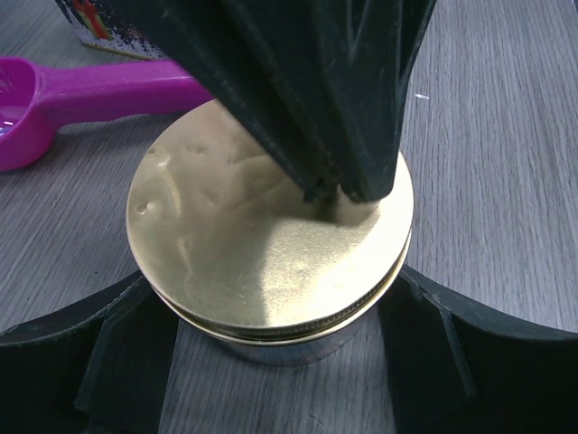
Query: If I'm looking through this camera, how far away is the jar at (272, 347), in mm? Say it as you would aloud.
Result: Ninety-three millimetres.
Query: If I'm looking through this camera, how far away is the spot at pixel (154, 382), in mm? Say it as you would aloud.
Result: One hundred five millimetres.
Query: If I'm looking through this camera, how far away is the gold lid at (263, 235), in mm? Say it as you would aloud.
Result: Ninety-two millimetres.
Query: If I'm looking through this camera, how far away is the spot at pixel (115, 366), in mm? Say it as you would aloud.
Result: Eighty-one millimetres.
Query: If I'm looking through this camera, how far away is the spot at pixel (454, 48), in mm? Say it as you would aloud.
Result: Two hundred twenty-seven millimetres.
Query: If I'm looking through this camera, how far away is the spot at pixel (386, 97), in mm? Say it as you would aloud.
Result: Sixty-six millimetres.
